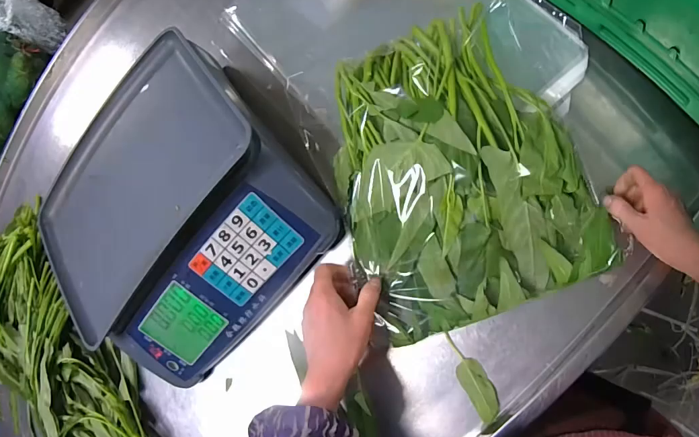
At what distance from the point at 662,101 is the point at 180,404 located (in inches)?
29.76

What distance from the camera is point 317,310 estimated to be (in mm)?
392

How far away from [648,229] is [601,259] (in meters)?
0.062

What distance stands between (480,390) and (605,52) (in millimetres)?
446

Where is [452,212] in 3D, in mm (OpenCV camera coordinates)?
(99, -7, 397)

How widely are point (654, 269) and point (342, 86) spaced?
410 mm

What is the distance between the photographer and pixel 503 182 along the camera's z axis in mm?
383

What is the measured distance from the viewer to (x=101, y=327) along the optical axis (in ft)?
1.371

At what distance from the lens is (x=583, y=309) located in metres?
0.394

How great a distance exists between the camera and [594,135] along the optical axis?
0.596m

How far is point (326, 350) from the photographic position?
1.198ft

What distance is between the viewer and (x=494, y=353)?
0.415 m

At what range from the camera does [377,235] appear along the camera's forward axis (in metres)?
0.430

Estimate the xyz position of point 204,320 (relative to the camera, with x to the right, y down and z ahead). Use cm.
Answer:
(-17.6, 11.3, 46.4)

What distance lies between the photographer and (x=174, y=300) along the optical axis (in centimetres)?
45.0

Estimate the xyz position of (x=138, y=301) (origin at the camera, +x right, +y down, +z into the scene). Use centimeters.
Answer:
(-24.9, 8.4, 43.1)
